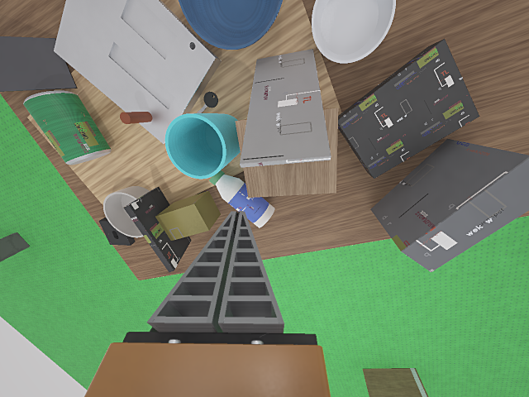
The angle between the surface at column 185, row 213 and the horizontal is 0°.
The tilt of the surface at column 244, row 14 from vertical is 90°.
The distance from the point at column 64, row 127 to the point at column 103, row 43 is 15 centimetres.
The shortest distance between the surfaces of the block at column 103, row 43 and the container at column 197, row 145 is 3 centimetres.
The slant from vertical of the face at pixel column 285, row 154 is 34°.
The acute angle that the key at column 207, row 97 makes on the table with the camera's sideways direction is 31°.
